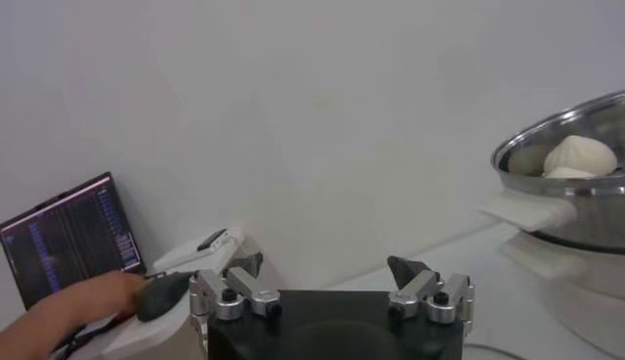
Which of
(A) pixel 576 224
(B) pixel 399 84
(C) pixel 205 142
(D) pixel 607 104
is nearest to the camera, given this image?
(A) pixel 576 224

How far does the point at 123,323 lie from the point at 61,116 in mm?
523

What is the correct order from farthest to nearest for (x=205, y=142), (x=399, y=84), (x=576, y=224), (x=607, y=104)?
1. (x=205, y=142)
2. (x=399, y=84)
3. (x=607, y=104)
4. (x=576, y=224)

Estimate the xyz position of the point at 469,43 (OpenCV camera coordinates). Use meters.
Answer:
(0.301, -0.266, 0.618)

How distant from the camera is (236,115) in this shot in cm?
69.2

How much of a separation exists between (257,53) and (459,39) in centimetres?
40.1

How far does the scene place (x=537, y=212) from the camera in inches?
12.07

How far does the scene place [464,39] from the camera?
61.7cm

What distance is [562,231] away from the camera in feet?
1.024

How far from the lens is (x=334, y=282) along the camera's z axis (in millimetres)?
751

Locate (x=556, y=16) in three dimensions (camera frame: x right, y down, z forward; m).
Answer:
(0.444, -0.302, 0.583)

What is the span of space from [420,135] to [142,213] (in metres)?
0.662

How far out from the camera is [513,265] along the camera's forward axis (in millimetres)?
554

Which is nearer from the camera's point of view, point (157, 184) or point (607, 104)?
point (607, 104)

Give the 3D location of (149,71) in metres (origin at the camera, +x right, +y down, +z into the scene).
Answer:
(-0.354, -0.236, 0.689)

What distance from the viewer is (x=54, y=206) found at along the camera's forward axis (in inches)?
29.36

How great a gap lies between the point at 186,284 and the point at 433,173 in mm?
522

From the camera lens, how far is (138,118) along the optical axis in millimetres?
713

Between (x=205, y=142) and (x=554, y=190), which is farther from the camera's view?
(x=205, y=142)

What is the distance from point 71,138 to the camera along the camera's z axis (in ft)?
2.421

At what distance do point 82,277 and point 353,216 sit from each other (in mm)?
653

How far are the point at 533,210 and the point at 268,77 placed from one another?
533 millimetres

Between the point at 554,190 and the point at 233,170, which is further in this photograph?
the point at 233,170
